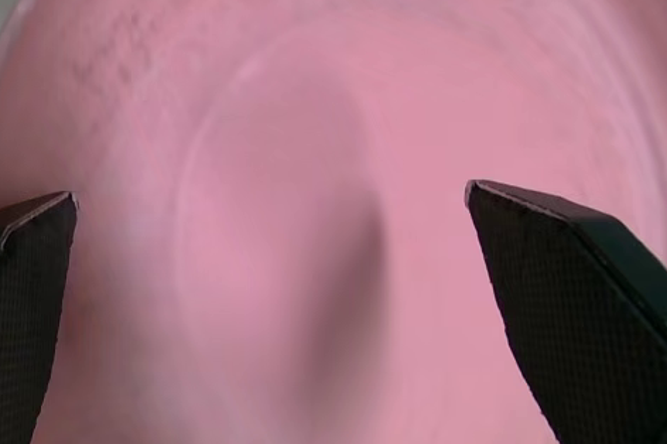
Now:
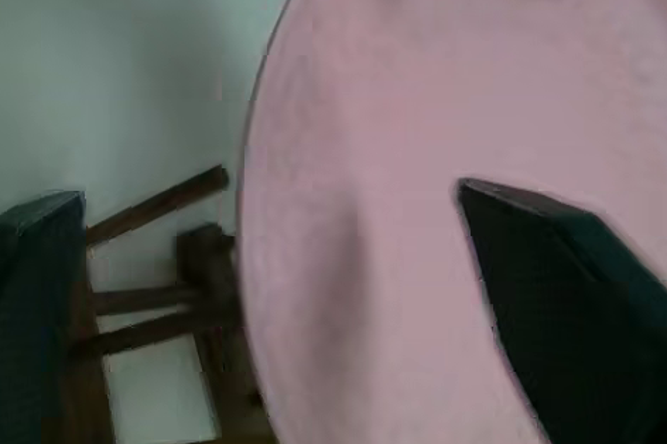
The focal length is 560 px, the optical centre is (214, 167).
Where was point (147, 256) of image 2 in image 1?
hidden
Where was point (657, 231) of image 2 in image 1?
hidden
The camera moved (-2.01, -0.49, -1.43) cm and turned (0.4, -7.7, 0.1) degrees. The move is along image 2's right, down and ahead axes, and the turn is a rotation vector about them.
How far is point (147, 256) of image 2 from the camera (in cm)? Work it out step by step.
Same point in image 1: hidden, so can't triangulate
Depth by eye ≈ 26.0 cm
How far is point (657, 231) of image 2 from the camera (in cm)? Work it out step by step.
Same point in image 1: hidden, so can't triangulate
Depth by eye ≈ 15.9 cm
